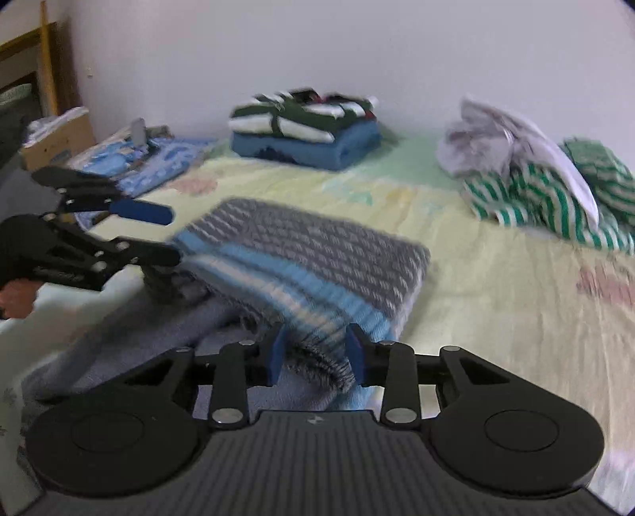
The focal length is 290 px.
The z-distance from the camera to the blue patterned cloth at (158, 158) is 679 mm.
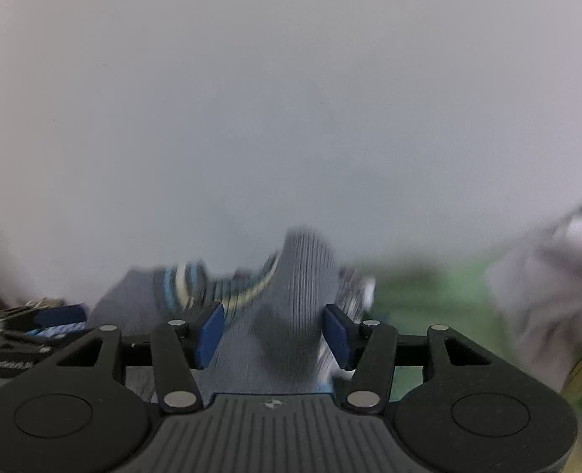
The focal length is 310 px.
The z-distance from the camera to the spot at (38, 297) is 778 mm.
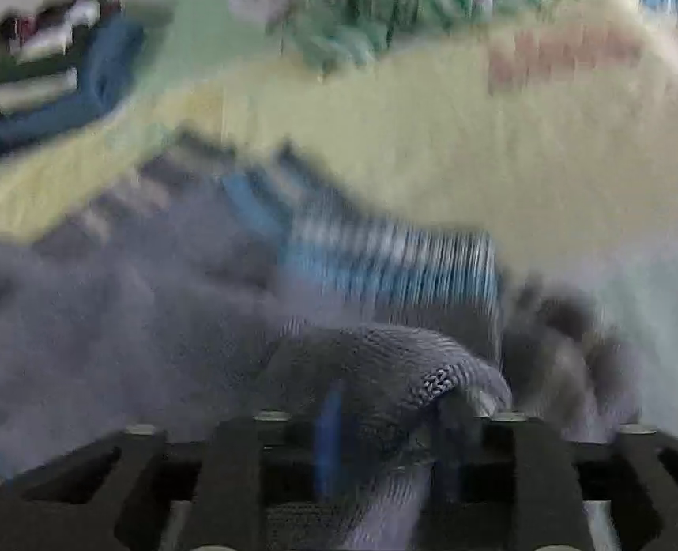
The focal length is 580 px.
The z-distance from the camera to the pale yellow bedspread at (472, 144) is 361 mm.
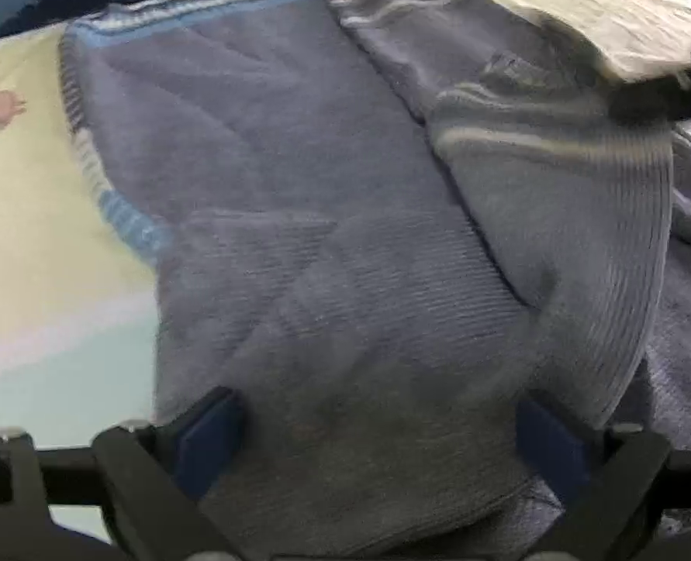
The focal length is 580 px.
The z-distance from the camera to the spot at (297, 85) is 301 mm.
